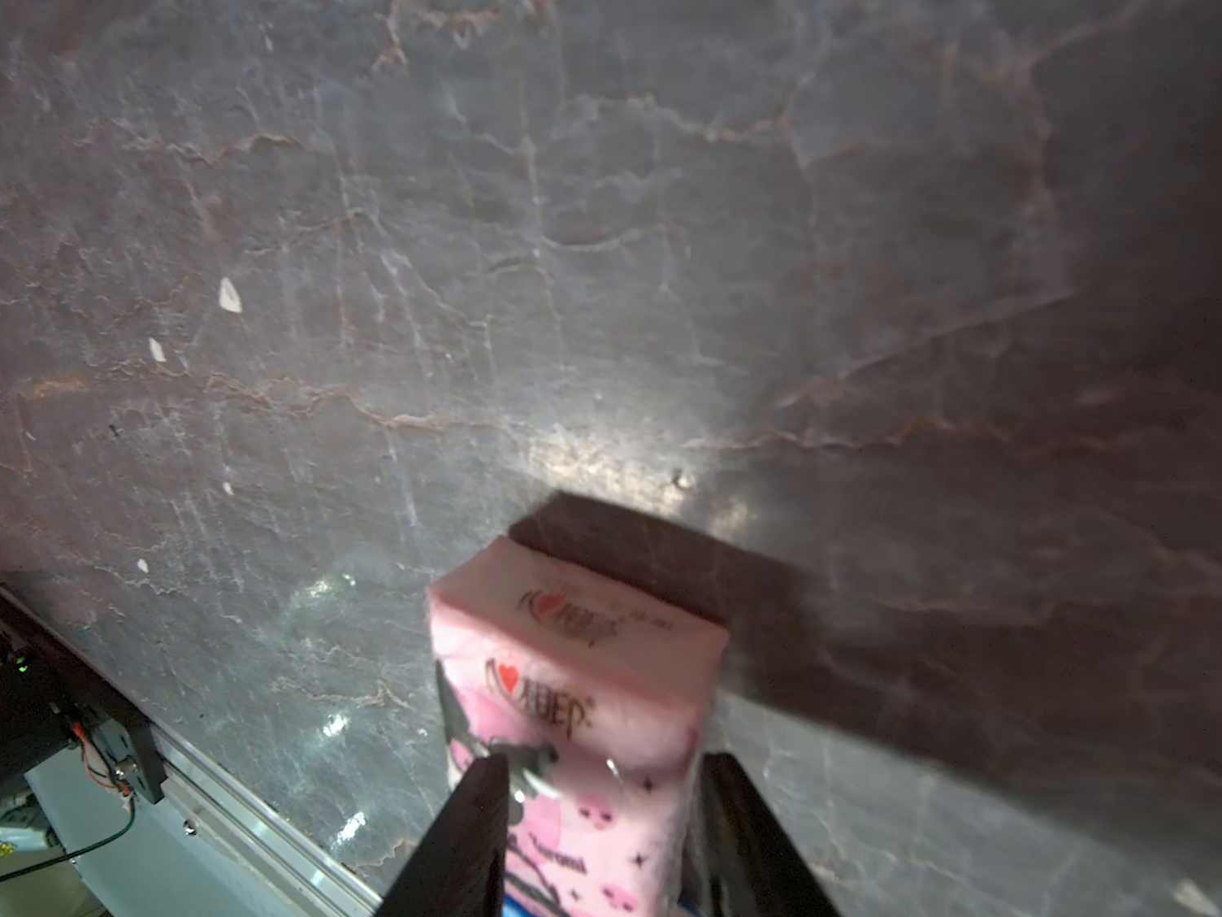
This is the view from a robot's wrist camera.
how big is the pink case lengthwise
In m, please.
0.071 meters
How far away from the viewer does the pink case sit? In m, please.
0.091 meters
